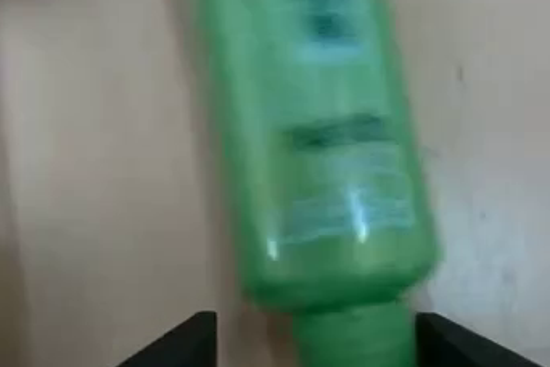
The end effector points straight at the green bottle at pixel (333, 224) after shifting 0 inches to the right and 1 inch up.
